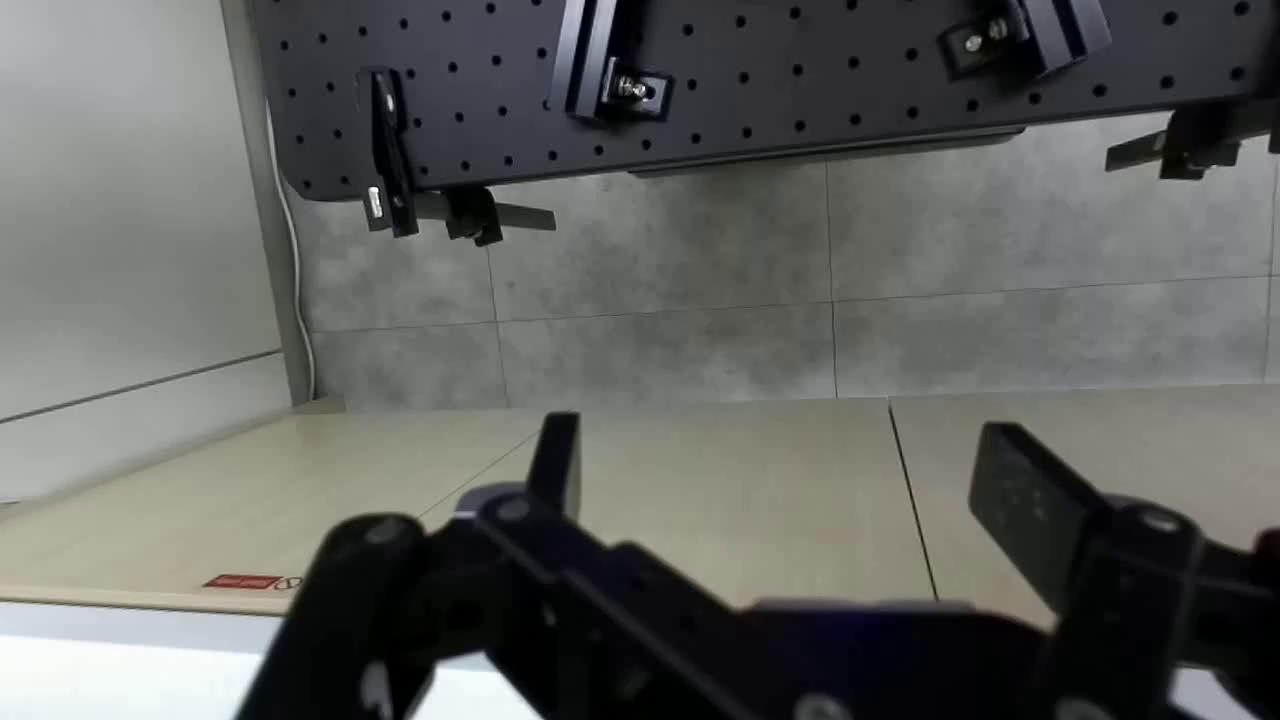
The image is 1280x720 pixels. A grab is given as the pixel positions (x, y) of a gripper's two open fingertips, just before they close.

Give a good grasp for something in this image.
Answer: [[345, 160], [418, 149]]

